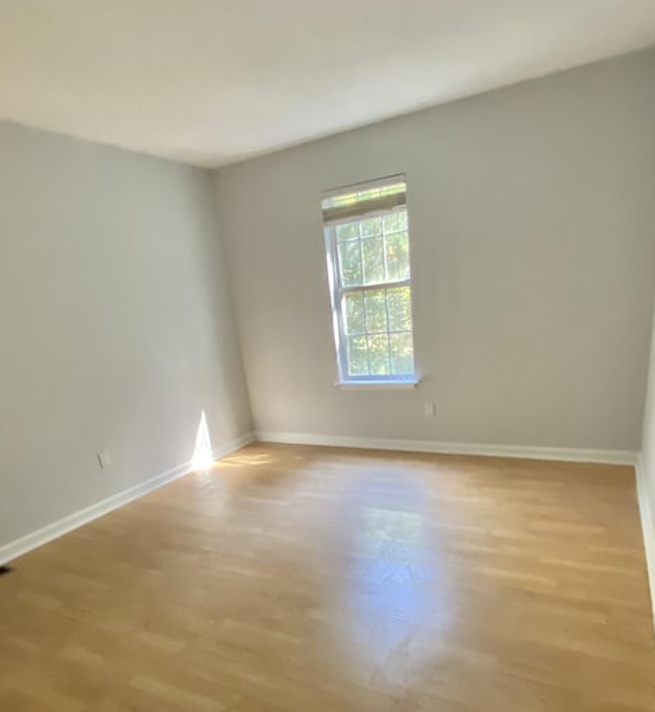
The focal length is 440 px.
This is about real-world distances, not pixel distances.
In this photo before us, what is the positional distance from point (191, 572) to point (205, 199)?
2.97 meters

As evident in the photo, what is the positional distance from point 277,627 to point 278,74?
2661mm

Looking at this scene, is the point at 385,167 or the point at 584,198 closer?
the point at 584,198

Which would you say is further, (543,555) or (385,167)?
(385,167)

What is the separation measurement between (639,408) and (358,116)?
2698 millimetres

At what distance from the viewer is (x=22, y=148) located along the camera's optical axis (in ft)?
8.87

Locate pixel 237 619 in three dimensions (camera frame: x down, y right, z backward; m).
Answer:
(1.15, -0.39, -1.94)

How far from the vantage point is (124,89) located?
2.34 metres

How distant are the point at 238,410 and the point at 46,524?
1.76 meters

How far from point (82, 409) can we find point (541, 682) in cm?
290

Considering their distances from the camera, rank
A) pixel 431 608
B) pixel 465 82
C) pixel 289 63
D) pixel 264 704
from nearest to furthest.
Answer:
pixel 264 704 < pixel 431 608 < pixel 289 63 < pixel 465 82

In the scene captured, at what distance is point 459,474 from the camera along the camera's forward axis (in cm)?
308

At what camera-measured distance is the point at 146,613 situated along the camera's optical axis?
205 centimetres

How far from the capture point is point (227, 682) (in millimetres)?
1628

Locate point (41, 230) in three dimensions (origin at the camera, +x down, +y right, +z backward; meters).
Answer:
(-0.79, -1.78, -2.79)

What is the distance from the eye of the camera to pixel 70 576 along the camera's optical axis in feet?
7.98

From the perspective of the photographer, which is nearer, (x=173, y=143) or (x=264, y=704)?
(x=264, y=704)

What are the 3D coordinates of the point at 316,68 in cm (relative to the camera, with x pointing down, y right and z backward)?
(-151, -6, -230)

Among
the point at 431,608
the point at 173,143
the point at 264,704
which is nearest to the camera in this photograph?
the point at 264,704

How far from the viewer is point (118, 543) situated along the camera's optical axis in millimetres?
2721

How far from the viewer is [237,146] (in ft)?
11.2

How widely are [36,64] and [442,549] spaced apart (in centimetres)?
303

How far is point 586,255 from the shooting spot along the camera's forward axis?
9.04ft
